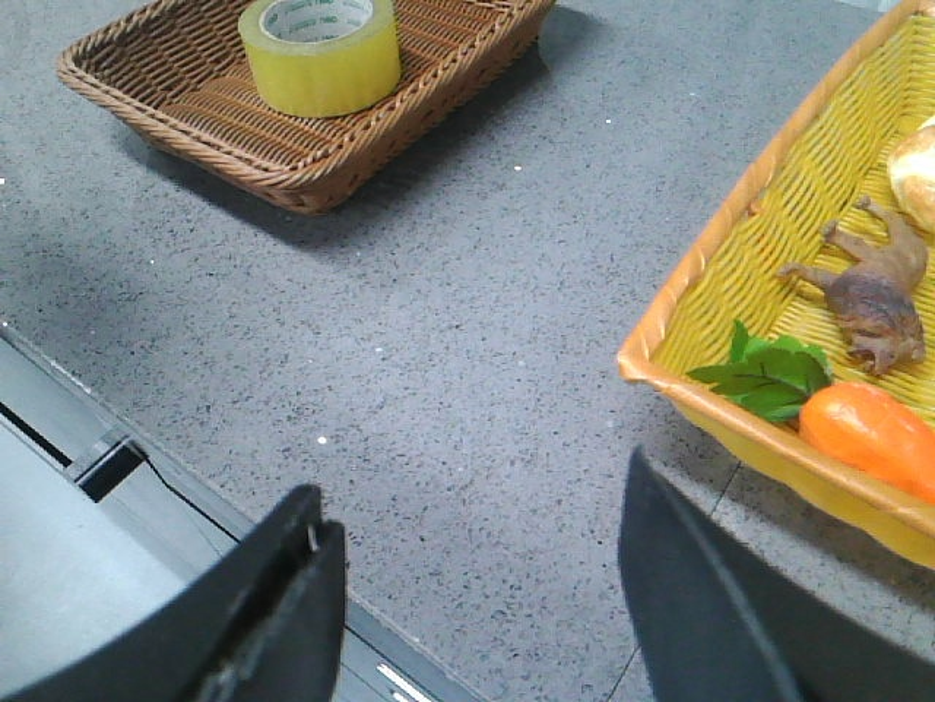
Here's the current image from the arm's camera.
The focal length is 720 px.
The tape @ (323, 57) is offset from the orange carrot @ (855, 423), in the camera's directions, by 26 cm left, 22 cm up and 19 cm forward.
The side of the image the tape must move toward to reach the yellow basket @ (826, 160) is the right.
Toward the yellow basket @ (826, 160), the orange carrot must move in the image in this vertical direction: up.
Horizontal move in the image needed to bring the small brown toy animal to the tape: left.
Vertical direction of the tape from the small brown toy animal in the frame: up
